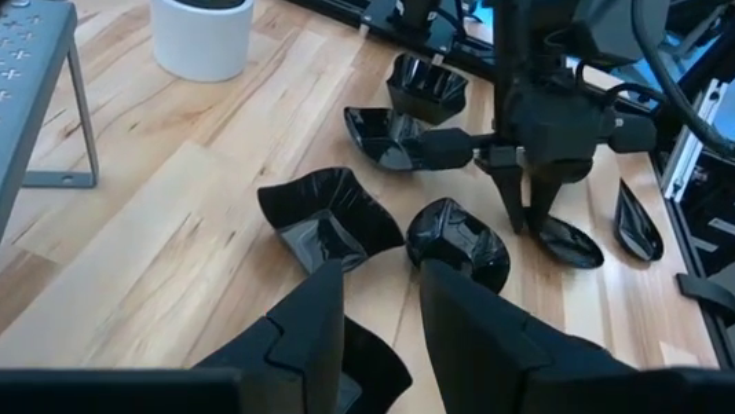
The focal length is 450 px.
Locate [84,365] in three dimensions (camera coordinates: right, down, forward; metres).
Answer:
(-0.161, 0.090, 0.244)

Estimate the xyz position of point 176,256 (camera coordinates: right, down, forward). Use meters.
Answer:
(-0.134, 0.035, 0.306)

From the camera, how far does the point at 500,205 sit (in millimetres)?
446

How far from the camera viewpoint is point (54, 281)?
26.9 cm

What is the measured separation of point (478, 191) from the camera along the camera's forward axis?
451mm

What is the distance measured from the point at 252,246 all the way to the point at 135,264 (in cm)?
8.0

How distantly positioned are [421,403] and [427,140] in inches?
8.16

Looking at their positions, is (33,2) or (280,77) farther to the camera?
(280,77)

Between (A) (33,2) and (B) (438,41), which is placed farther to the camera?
(B) (438,41)

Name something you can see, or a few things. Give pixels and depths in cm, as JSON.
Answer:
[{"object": "squarish plate", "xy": [329, 215], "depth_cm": 35.6}]

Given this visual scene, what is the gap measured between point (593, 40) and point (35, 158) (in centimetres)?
40.2

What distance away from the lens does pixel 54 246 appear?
0.28 metres

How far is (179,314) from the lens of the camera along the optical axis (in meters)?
0.28

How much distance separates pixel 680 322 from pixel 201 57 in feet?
1.66

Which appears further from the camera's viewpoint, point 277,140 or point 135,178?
point 277,140

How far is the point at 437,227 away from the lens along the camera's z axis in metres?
0.36

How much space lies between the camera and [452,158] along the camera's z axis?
38.7 centimetres

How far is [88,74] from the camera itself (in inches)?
15.77
